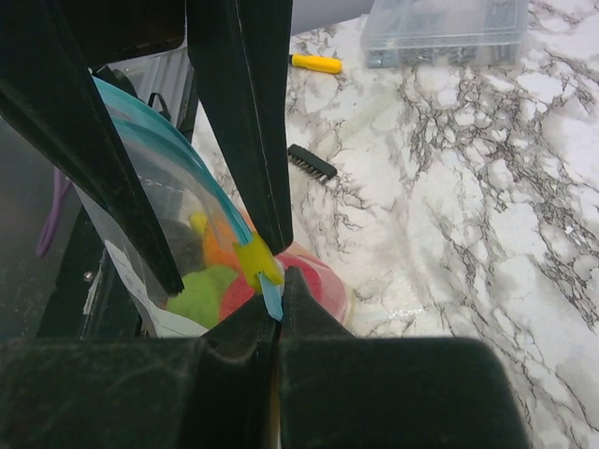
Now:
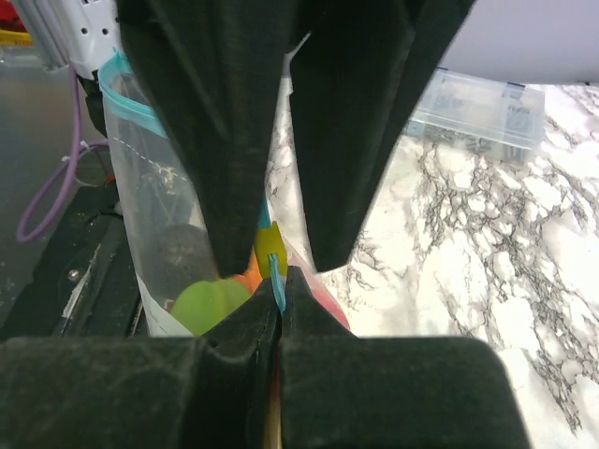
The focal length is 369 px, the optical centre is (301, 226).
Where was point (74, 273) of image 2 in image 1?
[88, 275]
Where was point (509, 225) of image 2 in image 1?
[503, 131]
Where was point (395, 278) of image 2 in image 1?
[383, 212]
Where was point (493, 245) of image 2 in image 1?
[487, 156]
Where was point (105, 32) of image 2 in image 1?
hidden
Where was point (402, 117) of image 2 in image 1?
moved
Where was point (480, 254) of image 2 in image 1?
[473, 168]
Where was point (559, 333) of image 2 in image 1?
[568, 230]
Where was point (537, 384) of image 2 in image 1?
[547, 288]
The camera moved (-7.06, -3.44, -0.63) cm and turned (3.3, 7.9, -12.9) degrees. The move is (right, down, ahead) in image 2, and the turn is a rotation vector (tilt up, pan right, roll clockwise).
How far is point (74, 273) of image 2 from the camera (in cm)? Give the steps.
Same point in image 1: (88, 275)
Lens distortion: small
Corrected for the turn = (88, 275) rotated by (-3.3, -7.9, 12.9) degrees = (4, 242)
Parallax in x = 4 - 74 = -70 px
Pixels from centre = 4 - 301 = -297 px
Depth = (focal length * move right - pixels from centre * move ahead) / parallax = (369 * (-7.06) - (-297) * (-0.63)) / (-70) = (-2605.14 - 187.11) / (-70) = -2792.25 / (-70) = 39.9 cm
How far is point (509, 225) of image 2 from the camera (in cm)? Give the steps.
Same point in image 1: (503, 131)
Lens distortion: small
Corrected for the turn = (503, 131) rotated by (-3.3, -7.9, 12.9) degrees = (452, 197)
Parallax in x = 452 - 509 = -57 px
Pixels from centre = 452 - 301 = 151 px
Depth = (focal length * move right - pixels from centre * move ahead) / parallax = (369 * (-7.06) - 151 * (-0.63)) / (-57) = (-2605.14 - (-95.13)) / (-57) = -2510.01 / (-57) = 44.0 cm
